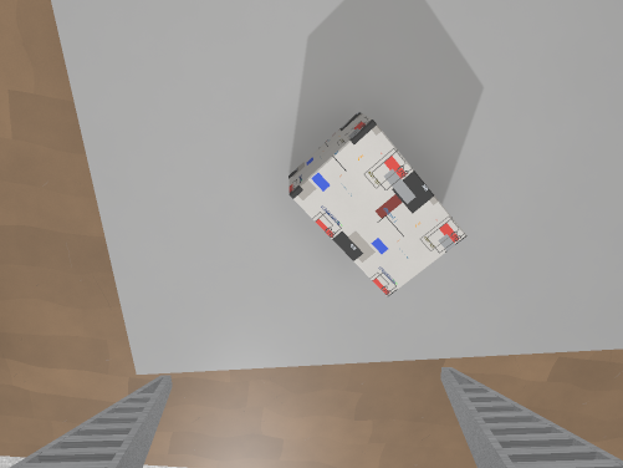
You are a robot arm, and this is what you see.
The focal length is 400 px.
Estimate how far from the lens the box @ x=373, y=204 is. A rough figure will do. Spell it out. twenty-four centimetres
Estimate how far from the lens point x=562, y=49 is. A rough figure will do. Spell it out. twenty-six centimetres
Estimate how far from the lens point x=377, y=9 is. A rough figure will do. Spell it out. twenty-four centimetres
